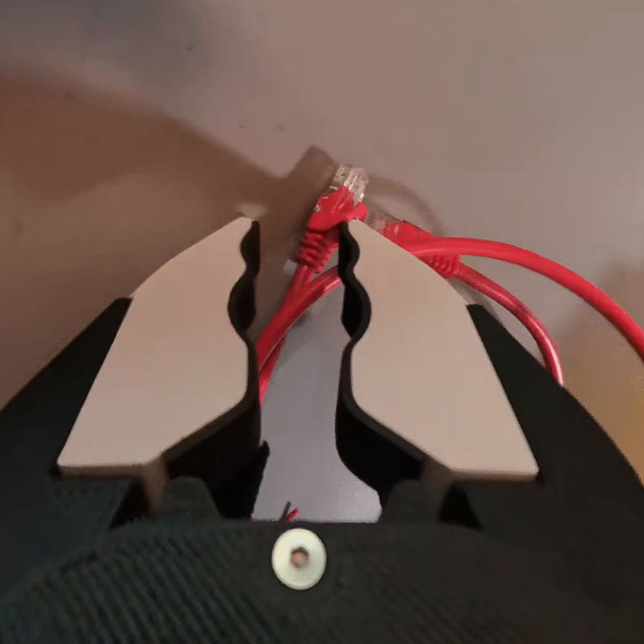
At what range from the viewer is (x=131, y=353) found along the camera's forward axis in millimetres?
82

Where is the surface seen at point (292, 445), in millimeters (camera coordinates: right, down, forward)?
(-10, 39, 158)

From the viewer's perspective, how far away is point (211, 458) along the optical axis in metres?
0.07

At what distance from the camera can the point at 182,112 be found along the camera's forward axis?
0.433ft

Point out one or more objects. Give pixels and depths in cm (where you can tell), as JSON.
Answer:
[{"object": "grey table", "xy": [460, 64], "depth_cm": 18.1}, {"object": "coiled red ethernet cord", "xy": [586, 290]}]

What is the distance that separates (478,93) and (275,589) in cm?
20.0

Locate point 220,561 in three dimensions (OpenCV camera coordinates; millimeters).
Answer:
(-12, 26, 55)

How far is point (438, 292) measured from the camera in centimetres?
10.0

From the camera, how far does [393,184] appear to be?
0.556 feet

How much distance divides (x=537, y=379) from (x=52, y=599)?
7.6cm

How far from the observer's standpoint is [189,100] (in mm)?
132

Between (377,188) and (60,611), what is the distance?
0.492 ft

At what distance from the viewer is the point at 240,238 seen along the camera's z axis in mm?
114

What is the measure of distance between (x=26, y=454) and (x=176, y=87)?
11.4cm

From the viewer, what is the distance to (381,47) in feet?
0.53
